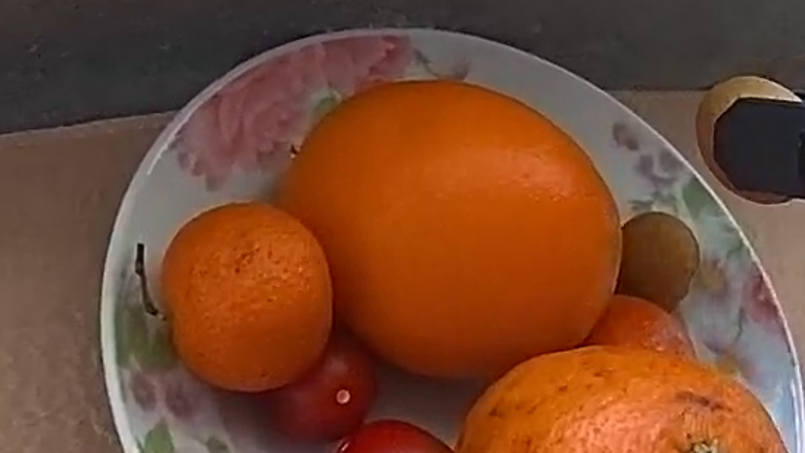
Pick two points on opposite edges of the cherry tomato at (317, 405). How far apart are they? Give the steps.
Physical span ≈ 2.5 cm
Edge pixels: (283, 436), (372, 357)
Span in pixels = √((372 − 283)² + (436 − 357)²) = 119 px
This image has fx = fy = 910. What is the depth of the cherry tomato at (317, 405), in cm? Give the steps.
Distance from the camera = focal length × physical span ÷ span in pixels = 910 × 2.5 ÷ 119 = 19.1 cm
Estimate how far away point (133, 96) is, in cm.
20.8
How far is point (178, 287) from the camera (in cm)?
16.6
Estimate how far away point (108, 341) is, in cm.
17.0
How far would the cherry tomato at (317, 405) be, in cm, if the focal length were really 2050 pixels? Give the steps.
Distance from the camera = focal length × physical span ÷ span in pixels = 2050 × 2.5 ÷ 119 = 43.1 cm
